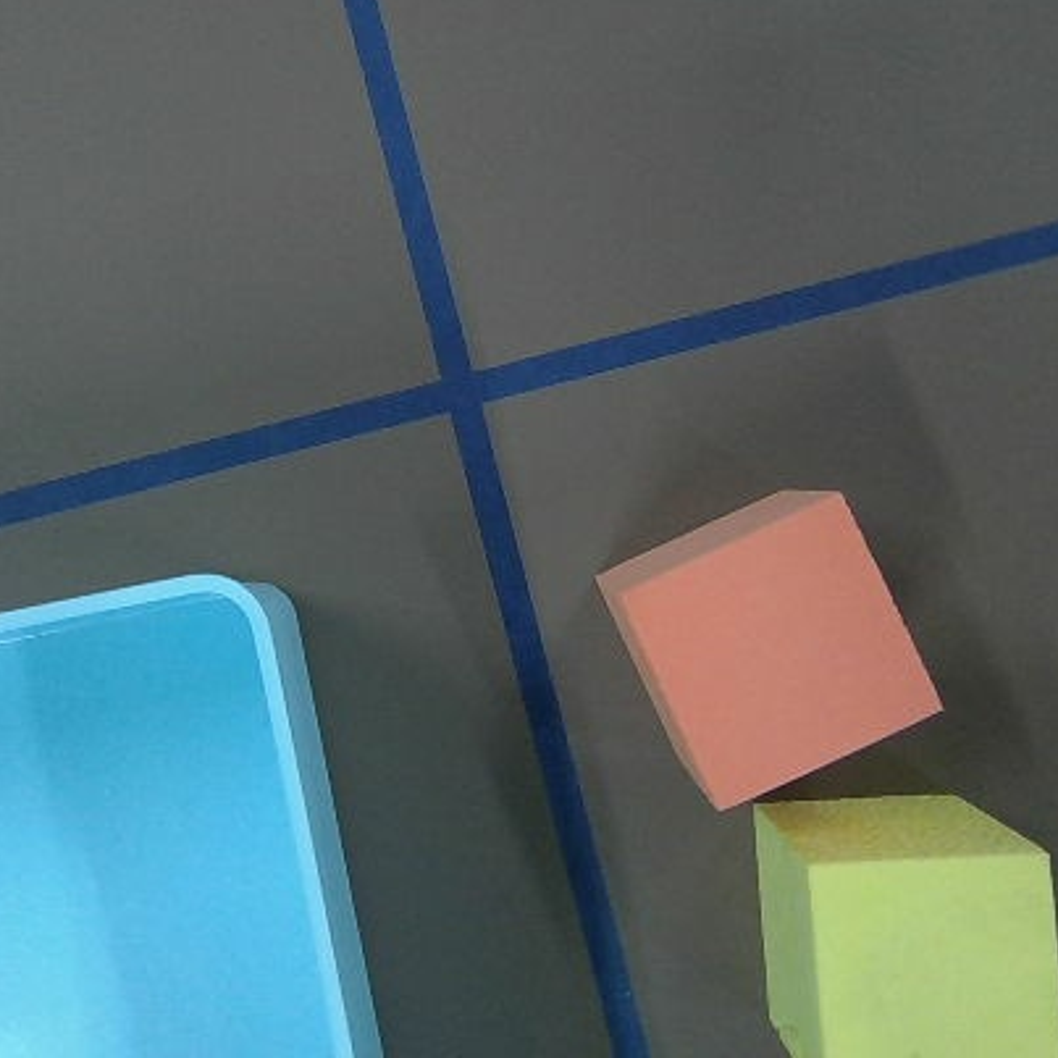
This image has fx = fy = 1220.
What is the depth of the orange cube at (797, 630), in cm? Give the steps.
Real size ≈ 6.5 cm
Edges: (652, 698), (888, 588)
Size in the image = √((888 − 652)² + (698 − 588)²) = 260 px
Depth = focal length × real size / size in the image = 1220 × 6.5 / 260 = 30.5 cm
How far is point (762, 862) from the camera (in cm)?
35.6
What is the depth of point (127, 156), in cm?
37.6
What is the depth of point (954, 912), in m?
0.300
